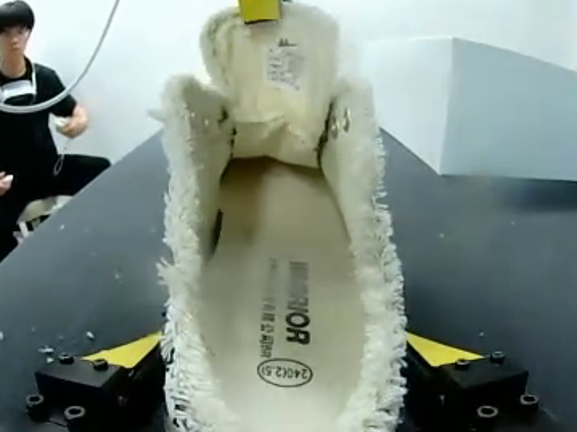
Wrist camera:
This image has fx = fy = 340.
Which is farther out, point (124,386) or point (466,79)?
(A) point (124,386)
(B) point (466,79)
(B)
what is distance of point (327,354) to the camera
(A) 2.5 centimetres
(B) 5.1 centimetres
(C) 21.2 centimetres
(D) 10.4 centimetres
(D)
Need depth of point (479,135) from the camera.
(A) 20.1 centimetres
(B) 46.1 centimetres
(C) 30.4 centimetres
(C)
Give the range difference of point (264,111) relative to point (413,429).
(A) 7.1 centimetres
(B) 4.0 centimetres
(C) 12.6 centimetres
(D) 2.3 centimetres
(A)
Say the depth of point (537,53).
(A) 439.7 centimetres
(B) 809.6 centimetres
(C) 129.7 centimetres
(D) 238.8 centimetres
(C)
